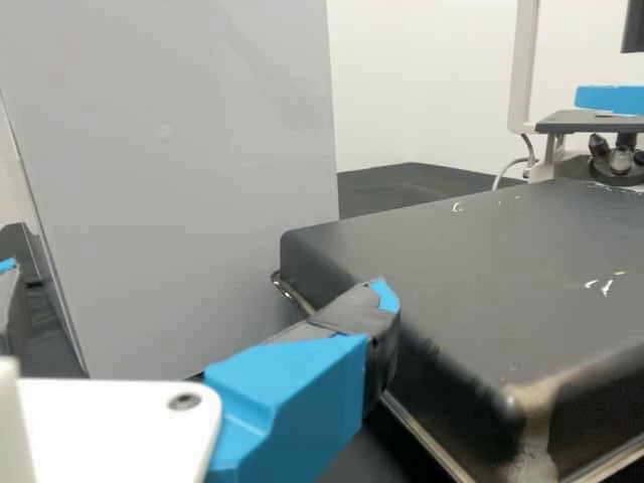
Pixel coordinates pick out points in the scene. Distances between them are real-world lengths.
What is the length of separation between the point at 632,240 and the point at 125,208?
364 millimetres

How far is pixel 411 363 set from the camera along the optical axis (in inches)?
9.06

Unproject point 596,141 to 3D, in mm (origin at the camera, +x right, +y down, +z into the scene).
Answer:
(354, -131, 585)

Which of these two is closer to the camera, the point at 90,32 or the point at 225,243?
the point at 90,32

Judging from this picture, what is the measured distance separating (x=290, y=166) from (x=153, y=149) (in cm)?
11.9

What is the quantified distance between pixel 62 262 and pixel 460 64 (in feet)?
3.442

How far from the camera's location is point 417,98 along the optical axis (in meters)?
1.240

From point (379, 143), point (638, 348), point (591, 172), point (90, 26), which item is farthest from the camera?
point (379, 143)

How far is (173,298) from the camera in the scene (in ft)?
1.206

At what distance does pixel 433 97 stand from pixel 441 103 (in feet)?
0.109

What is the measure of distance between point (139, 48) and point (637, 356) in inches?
13.42

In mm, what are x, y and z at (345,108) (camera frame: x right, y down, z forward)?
(70, -369, 1231)

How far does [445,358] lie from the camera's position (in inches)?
8.24

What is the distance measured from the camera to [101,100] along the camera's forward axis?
1.010 feet

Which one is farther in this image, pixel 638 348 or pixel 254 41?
pixel 254 41

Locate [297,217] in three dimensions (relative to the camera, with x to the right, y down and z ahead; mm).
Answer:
(-21, -24, 421)

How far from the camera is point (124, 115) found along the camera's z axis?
1.042ft

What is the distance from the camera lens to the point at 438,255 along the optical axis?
0.320 metres

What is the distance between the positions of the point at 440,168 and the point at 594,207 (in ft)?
2.606

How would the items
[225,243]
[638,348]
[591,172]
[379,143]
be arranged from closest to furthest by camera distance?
[638,348]
[225,243]
[591,172]
[379,143]

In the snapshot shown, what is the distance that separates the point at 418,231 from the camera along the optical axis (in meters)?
0.367

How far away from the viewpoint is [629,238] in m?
0.327

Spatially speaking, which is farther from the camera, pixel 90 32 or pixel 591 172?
pixel 591 172
